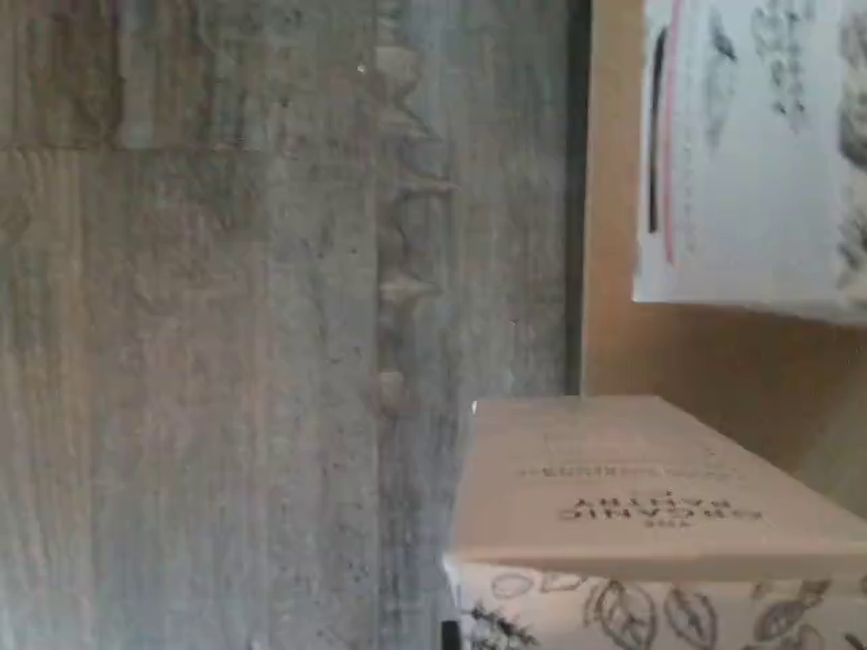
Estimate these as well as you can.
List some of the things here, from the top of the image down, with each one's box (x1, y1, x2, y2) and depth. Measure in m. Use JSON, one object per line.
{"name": "white box", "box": [634, 0, 867, 322], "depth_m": 0.196}
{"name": "brown cardboard box", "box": [570, 0, 867, 517], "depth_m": 0.338}

